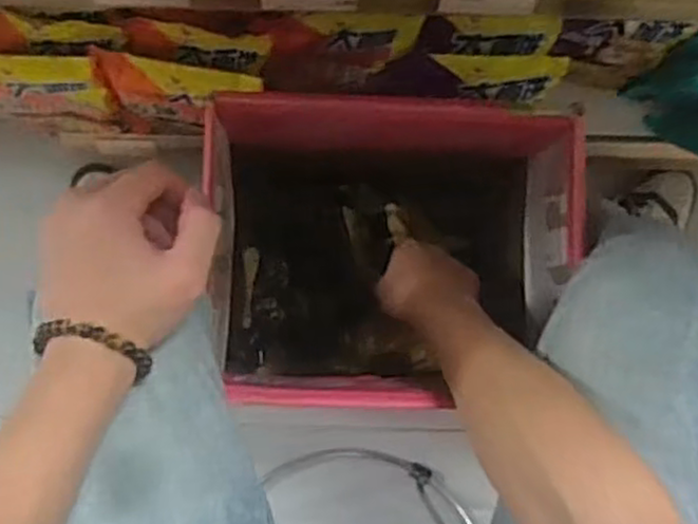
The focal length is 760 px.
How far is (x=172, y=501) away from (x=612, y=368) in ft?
0.91

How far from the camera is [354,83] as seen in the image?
80.0cm

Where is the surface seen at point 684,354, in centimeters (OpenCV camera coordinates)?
(20.2, 5.4, 47.3)

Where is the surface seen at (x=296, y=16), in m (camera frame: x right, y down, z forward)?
(-0.051, -0.238, 0.718)

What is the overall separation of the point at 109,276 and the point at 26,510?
121mm

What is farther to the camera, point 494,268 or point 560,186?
point 494,268

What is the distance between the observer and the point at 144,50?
0.76 m

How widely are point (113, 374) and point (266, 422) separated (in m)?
0.58

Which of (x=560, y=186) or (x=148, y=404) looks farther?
(x=560, y=186)

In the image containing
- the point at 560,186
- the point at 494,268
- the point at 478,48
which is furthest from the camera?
the point at 494,268

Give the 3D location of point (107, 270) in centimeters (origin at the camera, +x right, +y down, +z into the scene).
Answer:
(-12.7, 0.4, 39.4)

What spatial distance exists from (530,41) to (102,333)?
544 millimetres

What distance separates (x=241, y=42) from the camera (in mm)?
717

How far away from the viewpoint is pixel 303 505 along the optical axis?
948 mm

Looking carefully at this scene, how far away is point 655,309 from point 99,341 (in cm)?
32.9

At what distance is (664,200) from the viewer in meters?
1.00

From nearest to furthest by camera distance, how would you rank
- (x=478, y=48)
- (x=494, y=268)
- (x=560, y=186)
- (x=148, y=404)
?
(x=148, y=404) < (x=560, y=186) < (x=478, y=48) < (x=494, y=268)

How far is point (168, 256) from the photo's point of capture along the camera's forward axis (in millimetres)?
396

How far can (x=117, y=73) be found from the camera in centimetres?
71.7

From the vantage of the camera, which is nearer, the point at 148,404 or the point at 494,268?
the point at 148,404

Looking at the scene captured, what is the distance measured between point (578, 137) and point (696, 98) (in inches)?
12.34

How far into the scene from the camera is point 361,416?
3.182 ft

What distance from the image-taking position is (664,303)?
479mm
